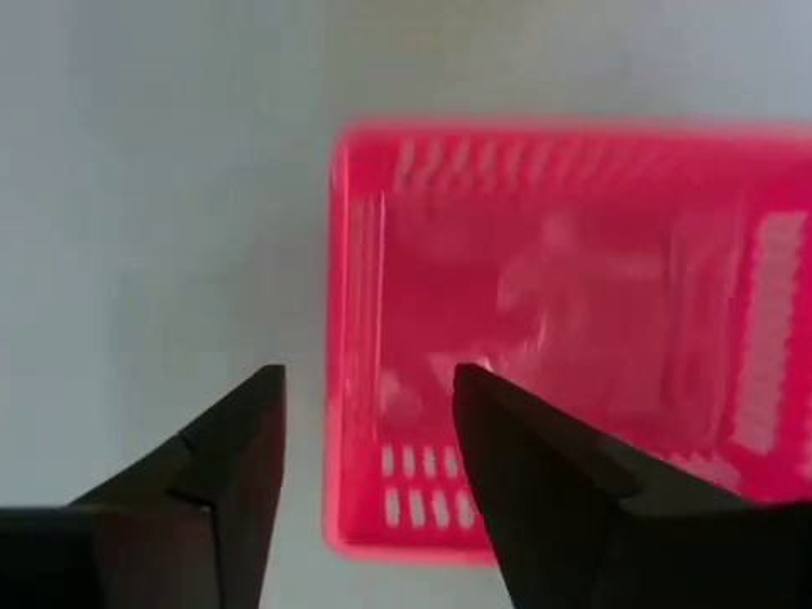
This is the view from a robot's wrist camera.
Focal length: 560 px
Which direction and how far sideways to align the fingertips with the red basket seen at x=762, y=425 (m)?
My estimate is 0.136 metres to the right.
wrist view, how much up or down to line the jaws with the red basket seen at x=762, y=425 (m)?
0.049 metres down in the tool frame.
